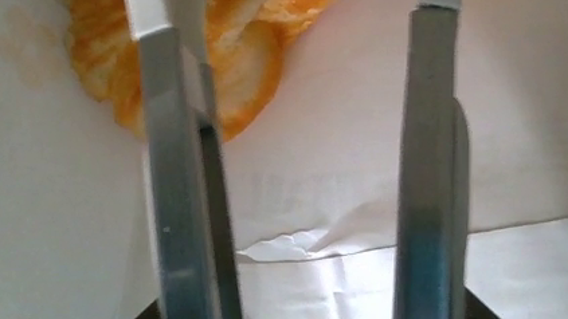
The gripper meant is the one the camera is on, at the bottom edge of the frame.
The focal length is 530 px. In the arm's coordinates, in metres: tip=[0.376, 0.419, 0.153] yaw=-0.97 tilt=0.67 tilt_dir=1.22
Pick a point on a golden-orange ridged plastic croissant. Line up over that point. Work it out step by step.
Golden-orange ridged plastic croissant: at (237, 31)
Where the gripper would land: (314, 307)
Error right in the picture ≈ -0.058 m
Error up in the picture ≈ 0.070 m
Picture right, in the arm's axes = (cos(yaw), sin(yaw)) = (cos(-0.97), sin(-0.97)) = (0.565, -0.825)
Picture up, in the arm's axes = (-sin(yaw), cos(yaw)) = (0.825, 0.565)
Move = error right * picture right + error up * picture up = -0.058 * (0.565, -0.825) + 0.070 * (0.825, 0.565) = (0.025, 0.087) m
New position = tip + move = (0.376, 0.419) + (0.025, 0.087) = (0.401, 0.506) m
Length of the move = sqrt(0.025^2 + 0.087^2) = 0.091 m
Lined up already (within 0.02 m)? 0.091 >= 0.02, so no
